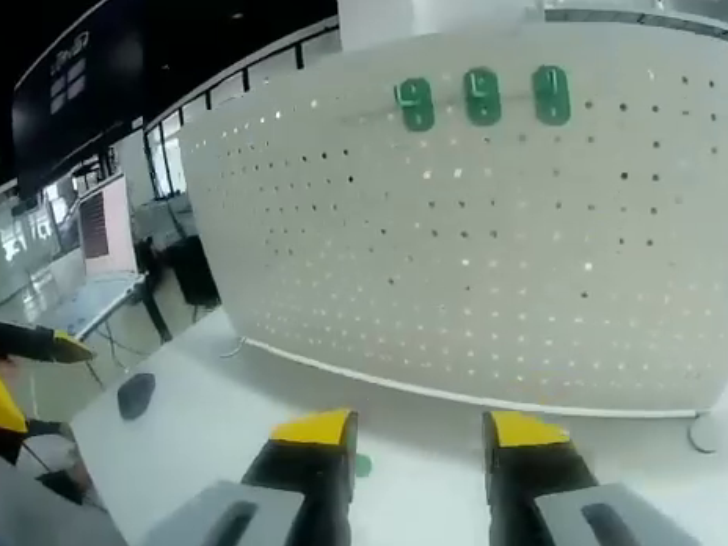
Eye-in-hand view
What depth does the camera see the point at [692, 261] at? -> Roughly 6 inches.
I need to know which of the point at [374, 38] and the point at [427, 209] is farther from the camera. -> The point at [374, 38].
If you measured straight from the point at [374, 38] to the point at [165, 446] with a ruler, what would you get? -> Roughly 115 inches.
